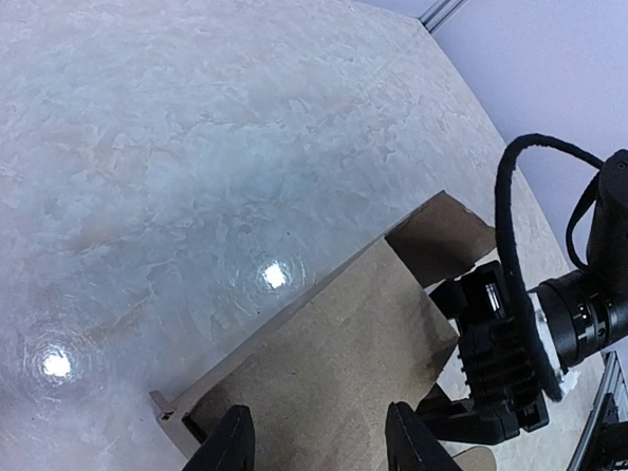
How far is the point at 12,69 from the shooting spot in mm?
185

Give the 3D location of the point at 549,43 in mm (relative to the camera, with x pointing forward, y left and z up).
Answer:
(494, -404, 329)

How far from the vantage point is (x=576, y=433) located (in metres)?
0.364

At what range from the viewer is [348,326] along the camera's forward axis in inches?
5.54

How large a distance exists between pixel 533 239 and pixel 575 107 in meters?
0.256

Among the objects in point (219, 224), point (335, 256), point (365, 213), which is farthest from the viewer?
point (365, 213)

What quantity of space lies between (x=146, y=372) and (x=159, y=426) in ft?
0.096

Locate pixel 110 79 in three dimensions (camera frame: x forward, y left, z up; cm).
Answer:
(22.6, 14.7, 11.2)

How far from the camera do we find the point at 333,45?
388mm

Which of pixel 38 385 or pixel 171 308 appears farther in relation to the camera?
pixel 171 308

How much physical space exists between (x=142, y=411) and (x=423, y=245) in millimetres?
182

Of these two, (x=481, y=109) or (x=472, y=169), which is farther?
(x=481, y=109)

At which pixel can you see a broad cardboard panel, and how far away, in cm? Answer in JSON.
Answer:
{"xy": [334, 350], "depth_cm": 13.4}

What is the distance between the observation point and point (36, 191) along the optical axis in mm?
174

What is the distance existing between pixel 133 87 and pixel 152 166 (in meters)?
0.070

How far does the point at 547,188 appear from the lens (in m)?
0.554

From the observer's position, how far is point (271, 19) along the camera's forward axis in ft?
1.148

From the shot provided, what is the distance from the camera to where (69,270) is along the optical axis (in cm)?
17.0
